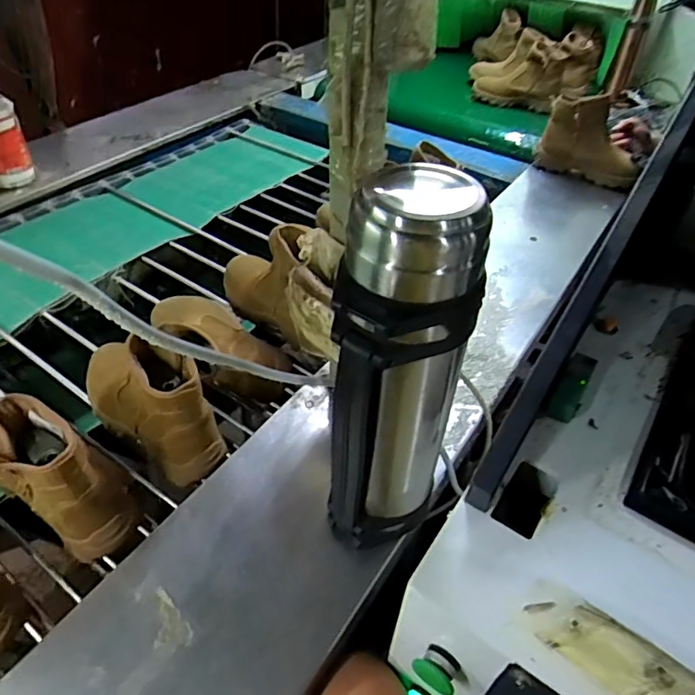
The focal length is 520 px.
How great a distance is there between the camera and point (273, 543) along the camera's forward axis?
59.1cm

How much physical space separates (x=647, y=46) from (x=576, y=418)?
69.03 inches

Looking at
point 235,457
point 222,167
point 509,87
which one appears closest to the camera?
point 235,457

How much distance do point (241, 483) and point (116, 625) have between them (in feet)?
0.64

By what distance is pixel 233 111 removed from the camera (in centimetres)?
151.6

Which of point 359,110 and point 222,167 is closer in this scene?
point 359,110

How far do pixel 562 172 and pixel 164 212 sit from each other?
3.154 ft

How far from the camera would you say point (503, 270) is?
3.173ft

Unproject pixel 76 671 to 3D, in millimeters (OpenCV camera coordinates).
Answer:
(-254, 304, 490)

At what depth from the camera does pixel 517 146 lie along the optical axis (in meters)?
1.52

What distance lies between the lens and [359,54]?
1.461ft

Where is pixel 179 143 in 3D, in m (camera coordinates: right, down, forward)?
(-0.447, -0.544, 1.392)

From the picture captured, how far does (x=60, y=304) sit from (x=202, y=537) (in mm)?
564

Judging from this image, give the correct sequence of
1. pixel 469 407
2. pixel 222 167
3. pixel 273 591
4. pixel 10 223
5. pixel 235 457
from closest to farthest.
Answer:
pixel 273 591
pixel 235 457
pixel 469 407
pixel 10 223
pixel 222 167

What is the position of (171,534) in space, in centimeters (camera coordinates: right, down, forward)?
(-20.2, 21.4, 59.8)

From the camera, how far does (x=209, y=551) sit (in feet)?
1.92

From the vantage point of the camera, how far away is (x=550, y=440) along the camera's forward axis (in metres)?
0.53

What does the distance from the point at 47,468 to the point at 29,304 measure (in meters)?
0.52

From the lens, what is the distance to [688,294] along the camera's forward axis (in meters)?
0.71

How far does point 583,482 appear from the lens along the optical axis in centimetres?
49.1

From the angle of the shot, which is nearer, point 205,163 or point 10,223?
point 10,223

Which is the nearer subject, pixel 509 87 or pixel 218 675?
pixel 218 675

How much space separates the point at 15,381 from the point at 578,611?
1197mm
